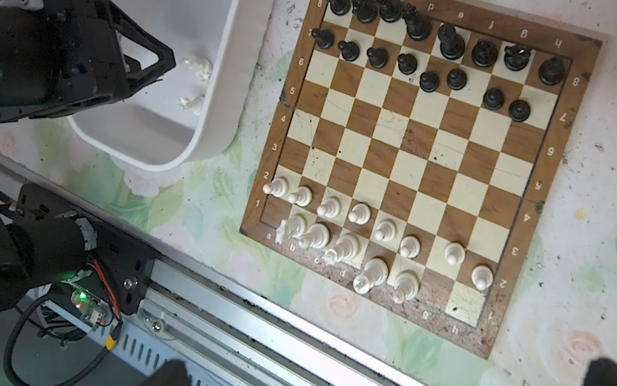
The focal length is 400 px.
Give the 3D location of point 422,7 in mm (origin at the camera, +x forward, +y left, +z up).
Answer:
(306, -93, 142)

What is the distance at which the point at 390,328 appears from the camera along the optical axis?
35.3 cm

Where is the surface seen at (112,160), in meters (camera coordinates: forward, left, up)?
(0.493, 0.208, 0.037)

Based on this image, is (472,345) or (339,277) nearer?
(472,345)

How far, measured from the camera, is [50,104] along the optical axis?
29.5 centimetres

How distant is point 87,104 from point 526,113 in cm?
30.8

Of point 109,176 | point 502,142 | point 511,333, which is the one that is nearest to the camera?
point 502,142

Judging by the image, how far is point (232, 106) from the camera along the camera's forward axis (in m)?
0.38

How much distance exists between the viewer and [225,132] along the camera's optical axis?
39.2 centimetres

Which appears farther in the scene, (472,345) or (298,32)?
(298,32)

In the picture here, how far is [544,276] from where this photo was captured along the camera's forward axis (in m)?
0.29

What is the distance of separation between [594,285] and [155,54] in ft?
1.27

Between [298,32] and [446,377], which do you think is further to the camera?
[298,32]

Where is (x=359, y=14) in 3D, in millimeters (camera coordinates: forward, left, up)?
(322, -43, 139)

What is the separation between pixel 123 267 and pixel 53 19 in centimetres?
26.5

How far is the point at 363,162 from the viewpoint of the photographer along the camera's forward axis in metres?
0.34

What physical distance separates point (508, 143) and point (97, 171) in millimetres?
440

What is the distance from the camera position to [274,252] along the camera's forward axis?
0.38 metres

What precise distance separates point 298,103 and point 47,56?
172 mm

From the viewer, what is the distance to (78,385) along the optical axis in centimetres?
52.7

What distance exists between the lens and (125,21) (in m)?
0.31

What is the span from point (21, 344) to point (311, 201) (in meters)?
0.41

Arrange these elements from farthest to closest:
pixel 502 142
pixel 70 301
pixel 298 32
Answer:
pixel 70 301, pixel 298 32, pixel 502 142
